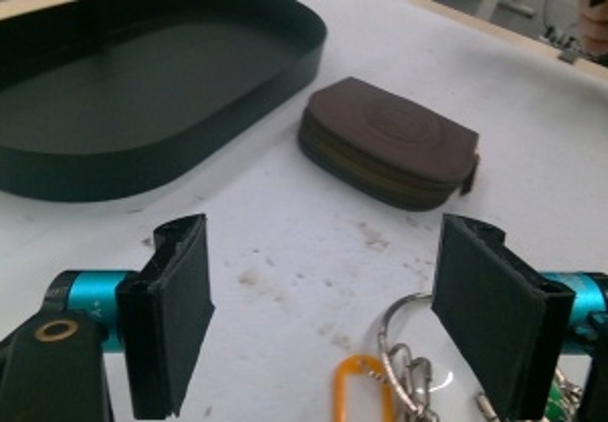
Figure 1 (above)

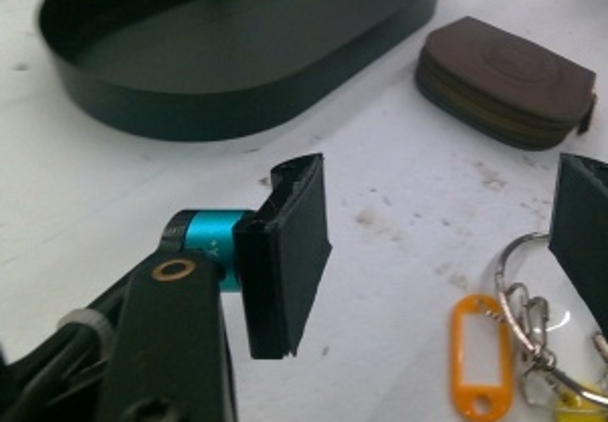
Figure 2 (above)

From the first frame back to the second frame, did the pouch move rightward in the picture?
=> Yes
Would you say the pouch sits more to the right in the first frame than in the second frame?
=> No
